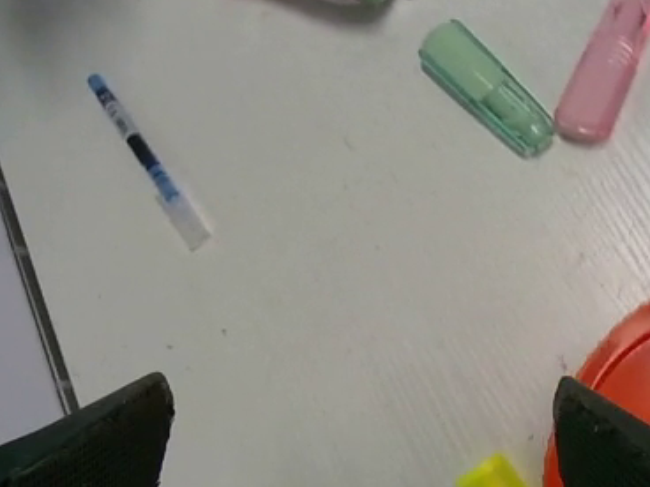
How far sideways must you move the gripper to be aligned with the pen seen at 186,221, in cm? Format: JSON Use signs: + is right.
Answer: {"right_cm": -11.1}
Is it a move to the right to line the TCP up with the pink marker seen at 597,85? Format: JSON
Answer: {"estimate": true}
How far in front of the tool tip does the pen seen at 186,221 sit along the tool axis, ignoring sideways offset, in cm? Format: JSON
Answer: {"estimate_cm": 20.8}
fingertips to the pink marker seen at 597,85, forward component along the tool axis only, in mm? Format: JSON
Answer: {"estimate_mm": 204}
